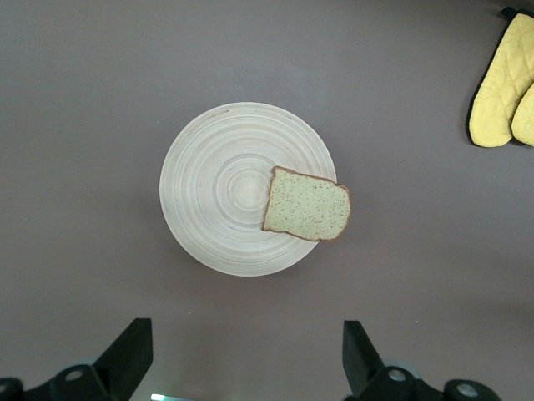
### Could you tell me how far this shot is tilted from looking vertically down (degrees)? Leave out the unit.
11

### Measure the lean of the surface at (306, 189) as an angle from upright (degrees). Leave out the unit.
74

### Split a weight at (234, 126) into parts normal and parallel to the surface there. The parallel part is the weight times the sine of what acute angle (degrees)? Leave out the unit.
23

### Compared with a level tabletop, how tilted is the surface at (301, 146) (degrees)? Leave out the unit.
21

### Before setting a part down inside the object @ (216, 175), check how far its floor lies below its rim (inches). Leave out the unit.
1.2

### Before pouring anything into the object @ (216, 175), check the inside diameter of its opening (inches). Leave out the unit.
10.9

